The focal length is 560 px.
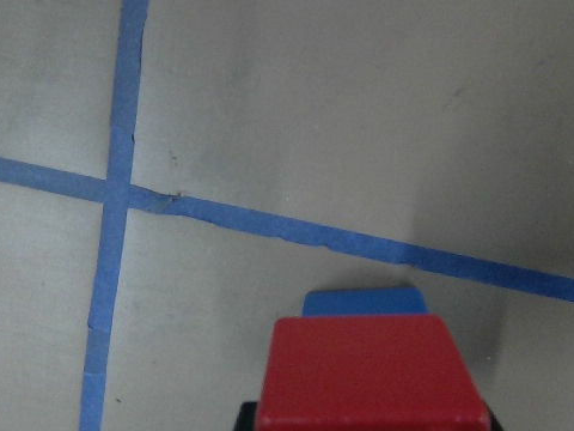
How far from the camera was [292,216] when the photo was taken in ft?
0.737

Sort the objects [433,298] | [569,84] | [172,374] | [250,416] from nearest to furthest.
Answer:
1. [250,416]
2. [569,84]
3. [433,298]
4. [172,374]

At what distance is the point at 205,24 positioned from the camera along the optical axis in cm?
21.0

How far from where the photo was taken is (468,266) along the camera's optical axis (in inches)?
8.76

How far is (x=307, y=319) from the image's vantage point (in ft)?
0.517

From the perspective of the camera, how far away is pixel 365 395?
12.2 cm

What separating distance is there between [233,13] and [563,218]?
149mm

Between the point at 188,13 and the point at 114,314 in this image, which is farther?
the point at 114,314

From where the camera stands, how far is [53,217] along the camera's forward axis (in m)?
0.235

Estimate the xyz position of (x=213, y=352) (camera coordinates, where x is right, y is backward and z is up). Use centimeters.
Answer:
(-3.2, -24.3, -6.0)

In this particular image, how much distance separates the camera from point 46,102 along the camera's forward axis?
0.734 feet

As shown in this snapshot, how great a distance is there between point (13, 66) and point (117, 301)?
3.99 inches

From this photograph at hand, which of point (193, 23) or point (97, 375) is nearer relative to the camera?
point (193, 23)

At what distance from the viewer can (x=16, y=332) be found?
25.0 centimetres

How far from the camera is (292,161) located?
8.64 inches

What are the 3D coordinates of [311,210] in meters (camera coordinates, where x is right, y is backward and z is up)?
(0.010, -0.223, 0.002)

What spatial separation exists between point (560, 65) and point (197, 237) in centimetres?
15.5

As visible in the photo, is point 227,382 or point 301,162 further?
point 227,382

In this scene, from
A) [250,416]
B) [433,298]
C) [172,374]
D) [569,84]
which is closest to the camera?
[250,416]

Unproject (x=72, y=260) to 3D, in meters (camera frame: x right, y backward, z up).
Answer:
(-0.090, -0.239, -0.019)

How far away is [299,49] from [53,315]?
0.505 feet

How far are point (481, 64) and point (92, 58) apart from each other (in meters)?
0.146

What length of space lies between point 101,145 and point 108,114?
1.3cm
